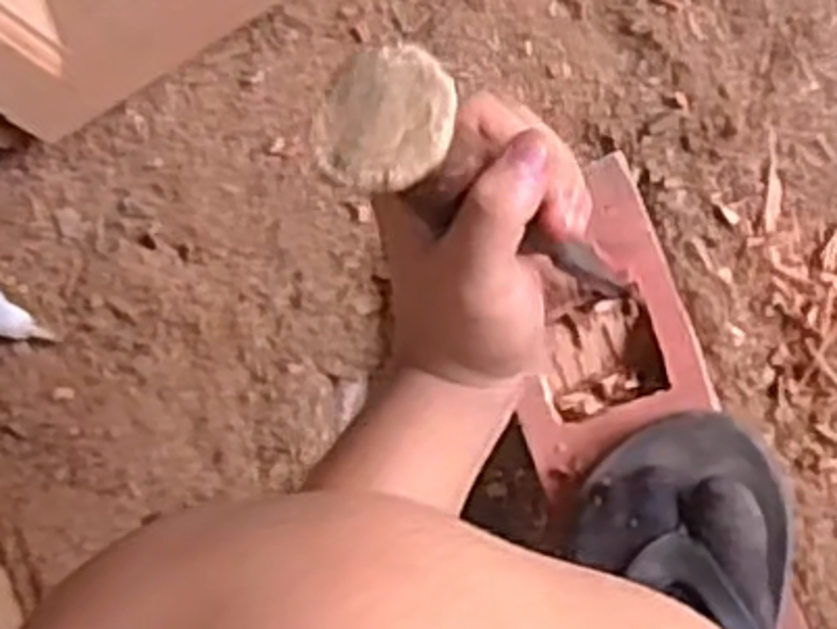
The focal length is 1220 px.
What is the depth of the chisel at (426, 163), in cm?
48.3
